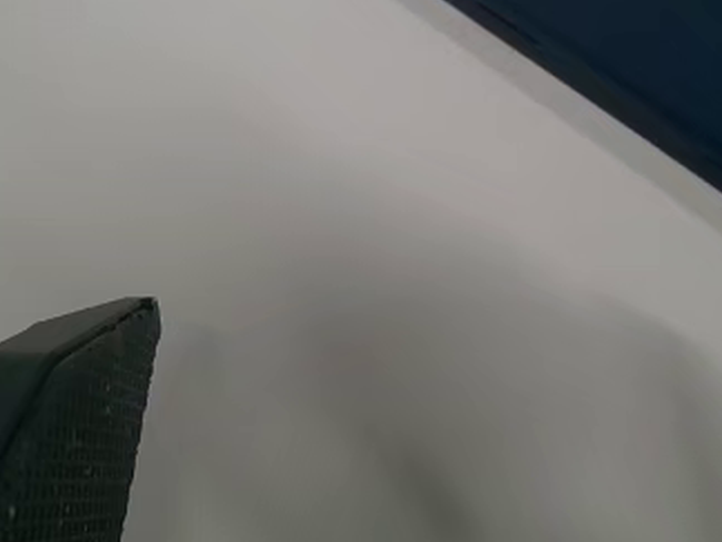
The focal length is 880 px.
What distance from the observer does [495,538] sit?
11.4 cm

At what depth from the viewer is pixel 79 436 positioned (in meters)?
0.077

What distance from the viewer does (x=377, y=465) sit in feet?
0.394

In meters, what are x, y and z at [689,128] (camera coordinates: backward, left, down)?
(-0.146, -0.055, -0.024)

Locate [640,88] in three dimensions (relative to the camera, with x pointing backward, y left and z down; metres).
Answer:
(-0.151, -0.048, -0.032)

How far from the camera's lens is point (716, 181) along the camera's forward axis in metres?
0.148

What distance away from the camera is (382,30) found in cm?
17.8

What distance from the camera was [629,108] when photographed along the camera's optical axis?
15.4 centimetres

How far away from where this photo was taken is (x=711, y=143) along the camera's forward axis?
0.145m

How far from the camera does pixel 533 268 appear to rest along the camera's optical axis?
141 millimetres

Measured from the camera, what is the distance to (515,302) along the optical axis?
136mm

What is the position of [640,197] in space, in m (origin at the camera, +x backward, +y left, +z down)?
(-0.151, -0.048, -0.013)
